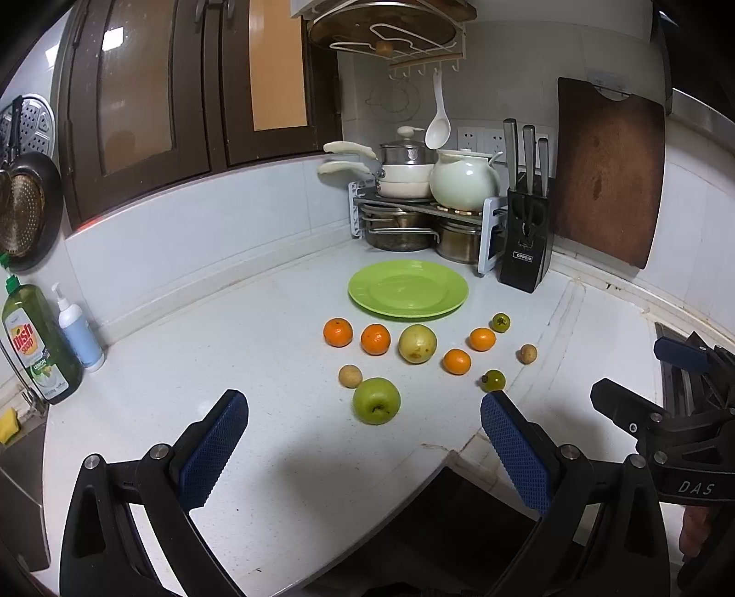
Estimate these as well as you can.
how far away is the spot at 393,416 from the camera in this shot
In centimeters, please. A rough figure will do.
The camera is 28 centimeters from the spot at 393,416.
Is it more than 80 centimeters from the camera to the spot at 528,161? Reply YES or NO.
NO.
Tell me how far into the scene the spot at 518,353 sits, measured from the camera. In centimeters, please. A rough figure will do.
Close to 37 centimeters.
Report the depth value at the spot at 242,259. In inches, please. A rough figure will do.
It's 24 inches away.
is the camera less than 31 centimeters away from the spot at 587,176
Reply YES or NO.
NO.
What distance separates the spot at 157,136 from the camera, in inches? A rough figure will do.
Its depth is about 16 inches.
